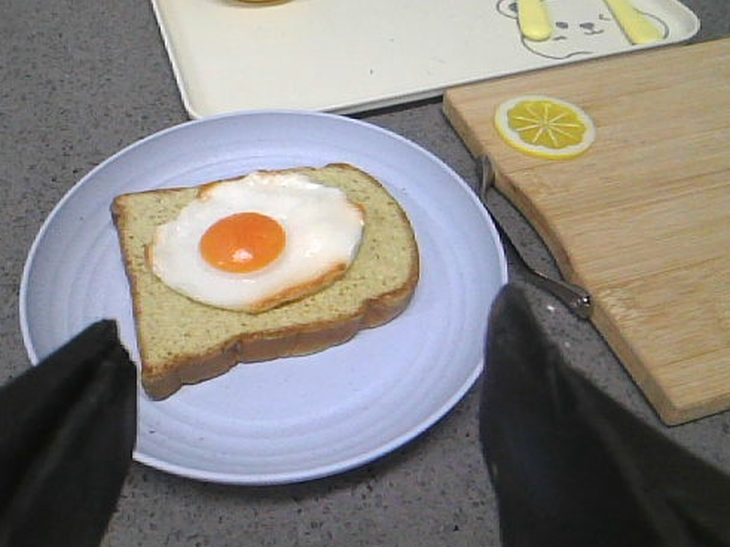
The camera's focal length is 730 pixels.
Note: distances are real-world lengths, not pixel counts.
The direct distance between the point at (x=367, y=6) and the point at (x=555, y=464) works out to 51.6 centimetres.
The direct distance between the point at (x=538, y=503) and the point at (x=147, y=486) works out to 23.9 centimetres.
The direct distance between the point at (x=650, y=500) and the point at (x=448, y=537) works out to 23.3 centimetres.
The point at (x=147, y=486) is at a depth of 30.2 centimetres.
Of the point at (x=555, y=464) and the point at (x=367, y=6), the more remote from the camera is the point at (x=367, y=6).
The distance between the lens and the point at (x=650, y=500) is 7.7 centimetres.
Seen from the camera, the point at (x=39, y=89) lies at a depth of 47.2 centimetres.
